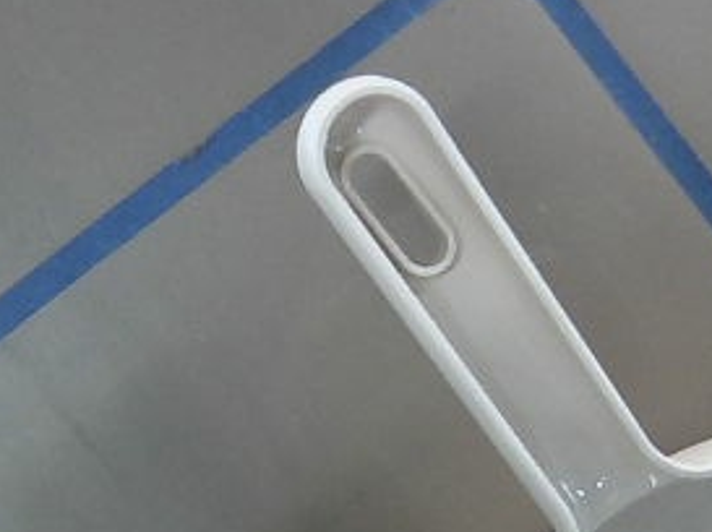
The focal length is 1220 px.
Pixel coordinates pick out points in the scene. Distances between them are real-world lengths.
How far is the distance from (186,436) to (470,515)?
0.09 metres

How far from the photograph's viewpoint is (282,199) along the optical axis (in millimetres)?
358

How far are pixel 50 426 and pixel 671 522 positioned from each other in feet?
0.61

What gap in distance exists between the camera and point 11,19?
1.154 feet

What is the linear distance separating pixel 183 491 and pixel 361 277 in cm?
8.1

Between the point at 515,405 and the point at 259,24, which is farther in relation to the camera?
the point at 259,24

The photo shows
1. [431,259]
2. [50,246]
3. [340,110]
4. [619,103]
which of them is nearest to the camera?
[340,110]

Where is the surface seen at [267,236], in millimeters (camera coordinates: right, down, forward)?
(-26, -9, 356)

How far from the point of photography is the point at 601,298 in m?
0.37

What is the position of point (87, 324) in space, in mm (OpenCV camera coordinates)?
(-77, 17, 346)

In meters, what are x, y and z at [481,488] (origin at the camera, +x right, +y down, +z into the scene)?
(0.037, 0.066, 0.358)

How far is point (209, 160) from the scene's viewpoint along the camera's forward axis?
14.01 inches

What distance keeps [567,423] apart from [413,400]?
0.06 metres

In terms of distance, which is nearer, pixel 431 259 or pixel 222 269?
pixel 431 259

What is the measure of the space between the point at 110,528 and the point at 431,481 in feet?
0.31

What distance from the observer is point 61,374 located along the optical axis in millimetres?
344

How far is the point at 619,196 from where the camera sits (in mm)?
372

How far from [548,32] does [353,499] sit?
0.15 m

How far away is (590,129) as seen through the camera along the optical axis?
0.37 meters

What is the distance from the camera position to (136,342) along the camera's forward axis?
1.141 feet

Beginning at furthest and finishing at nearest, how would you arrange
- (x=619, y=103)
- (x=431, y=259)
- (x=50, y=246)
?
(x=619, y=103)
(x=50, y=246)
(x=431, y=259)

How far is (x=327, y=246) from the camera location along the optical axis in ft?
1.18

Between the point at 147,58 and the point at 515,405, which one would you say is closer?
the point at 515,405
